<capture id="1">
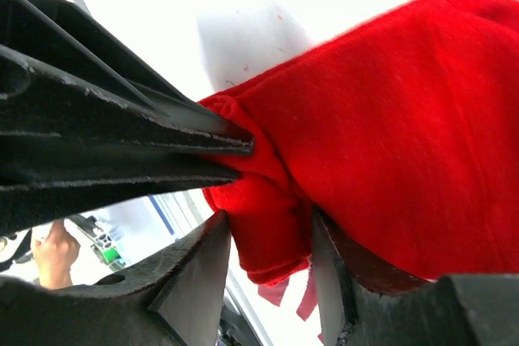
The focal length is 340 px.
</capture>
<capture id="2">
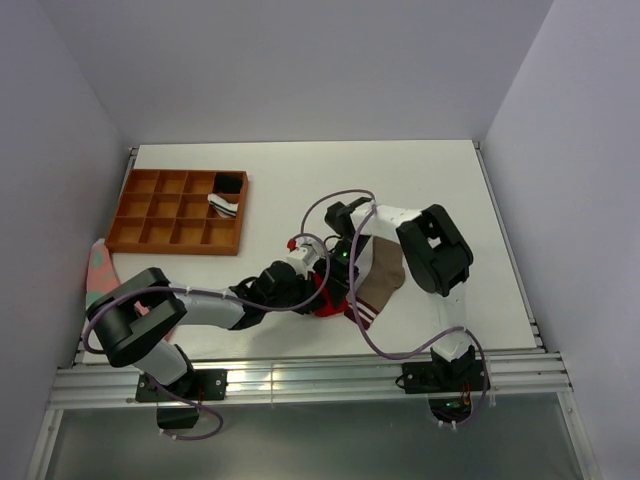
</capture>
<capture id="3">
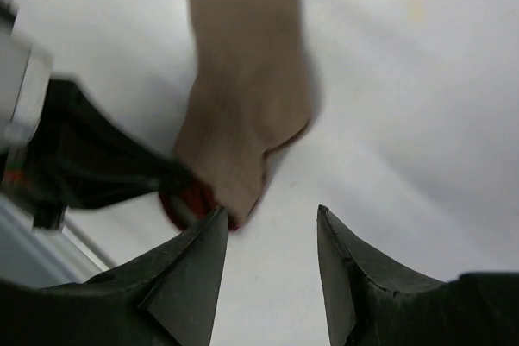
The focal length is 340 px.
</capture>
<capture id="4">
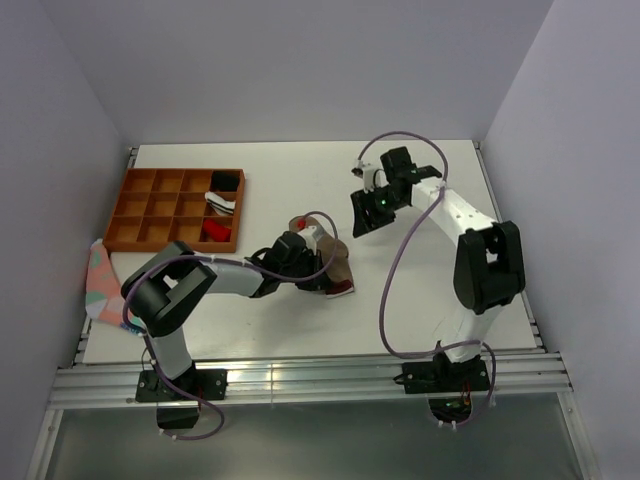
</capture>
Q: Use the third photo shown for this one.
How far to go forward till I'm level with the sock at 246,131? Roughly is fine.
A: about 10 centimeters
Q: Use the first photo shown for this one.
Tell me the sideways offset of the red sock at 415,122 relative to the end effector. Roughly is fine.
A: right by 4 centimeters
